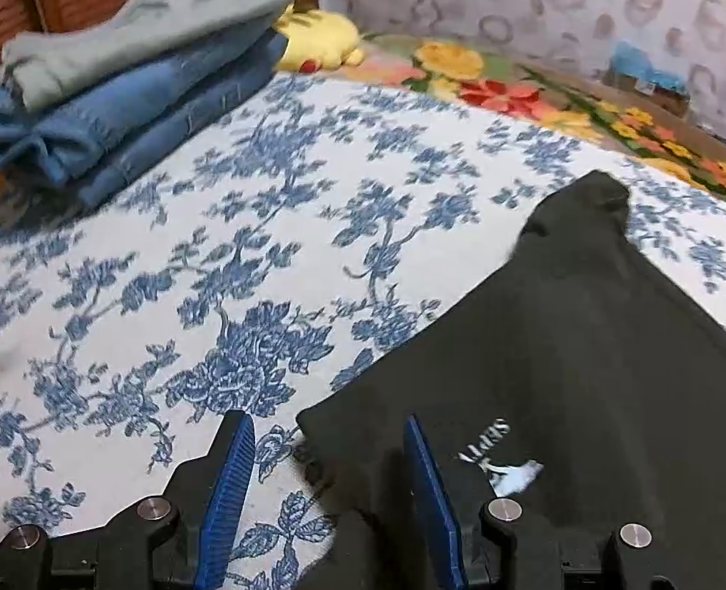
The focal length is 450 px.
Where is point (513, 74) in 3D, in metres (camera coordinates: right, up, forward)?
(0.409, 0.588, 1.070)

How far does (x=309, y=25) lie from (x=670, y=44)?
4.806ft

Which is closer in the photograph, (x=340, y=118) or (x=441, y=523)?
(x=441, y=523)

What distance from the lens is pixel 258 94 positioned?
0.339 m

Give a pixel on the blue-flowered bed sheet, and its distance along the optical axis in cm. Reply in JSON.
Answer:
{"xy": [201, 280], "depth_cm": 19.8}

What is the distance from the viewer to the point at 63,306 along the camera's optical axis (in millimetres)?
189

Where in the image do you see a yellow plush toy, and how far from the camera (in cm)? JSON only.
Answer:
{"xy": [318, 39], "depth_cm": 93.2}

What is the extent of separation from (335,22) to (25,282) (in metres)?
1.049

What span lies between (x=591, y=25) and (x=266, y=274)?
192.9 cm

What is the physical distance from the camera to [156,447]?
14.2cm

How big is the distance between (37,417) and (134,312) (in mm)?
65

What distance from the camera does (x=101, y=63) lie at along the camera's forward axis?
205 mm

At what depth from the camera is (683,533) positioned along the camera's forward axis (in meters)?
0.103

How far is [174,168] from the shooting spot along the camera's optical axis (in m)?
0.268

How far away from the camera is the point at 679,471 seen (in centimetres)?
11.9

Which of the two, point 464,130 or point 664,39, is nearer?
point 464,130

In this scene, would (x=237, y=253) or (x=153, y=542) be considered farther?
(x=237, y=253)

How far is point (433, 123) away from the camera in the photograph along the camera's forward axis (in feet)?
0.969

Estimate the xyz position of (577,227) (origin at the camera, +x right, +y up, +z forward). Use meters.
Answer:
(0.101, 0.032, 0.196)
